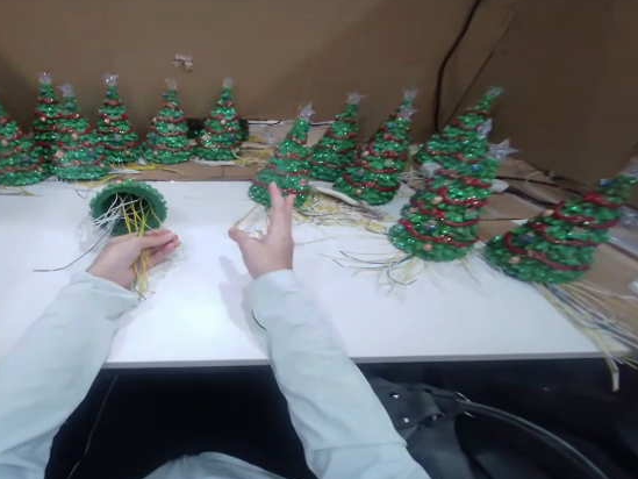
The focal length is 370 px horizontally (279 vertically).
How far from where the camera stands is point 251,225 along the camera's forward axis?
1.779 ft

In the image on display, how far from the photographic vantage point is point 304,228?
576mm

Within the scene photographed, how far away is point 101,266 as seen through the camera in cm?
32.9

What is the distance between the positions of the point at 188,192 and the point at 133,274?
10.83 inches

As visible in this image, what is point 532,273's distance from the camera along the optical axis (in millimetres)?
567

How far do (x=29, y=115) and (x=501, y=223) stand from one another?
33.11 inches

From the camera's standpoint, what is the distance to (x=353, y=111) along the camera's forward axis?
67.1 cm

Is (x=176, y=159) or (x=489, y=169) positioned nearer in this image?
(x=489, y=169)

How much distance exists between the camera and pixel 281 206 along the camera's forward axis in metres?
0.405

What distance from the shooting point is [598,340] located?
1.650 feet

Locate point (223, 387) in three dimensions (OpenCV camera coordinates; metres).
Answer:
(-0.151, 0.320, 0.584)

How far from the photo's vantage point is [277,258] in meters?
0.372

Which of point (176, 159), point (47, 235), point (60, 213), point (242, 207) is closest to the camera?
point (47, 235)

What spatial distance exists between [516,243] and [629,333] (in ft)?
0.504

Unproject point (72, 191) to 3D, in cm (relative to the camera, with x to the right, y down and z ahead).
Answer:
(-39.9, -10.7, 51.8)

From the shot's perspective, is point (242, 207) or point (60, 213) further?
point (242, 207)

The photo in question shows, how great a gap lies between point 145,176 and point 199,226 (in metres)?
0.207

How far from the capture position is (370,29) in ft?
2.363

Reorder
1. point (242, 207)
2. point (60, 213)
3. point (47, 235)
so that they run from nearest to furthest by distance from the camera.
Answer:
1. point (47, 235)
2. point (60, 213)
3. point (242, 207)

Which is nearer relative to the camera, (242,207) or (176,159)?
(242,207)

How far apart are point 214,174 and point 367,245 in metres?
0.321

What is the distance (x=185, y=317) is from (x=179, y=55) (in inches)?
23.82

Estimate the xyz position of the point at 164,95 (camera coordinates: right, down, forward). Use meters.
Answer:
(-0.266, -0.344, 0.603)
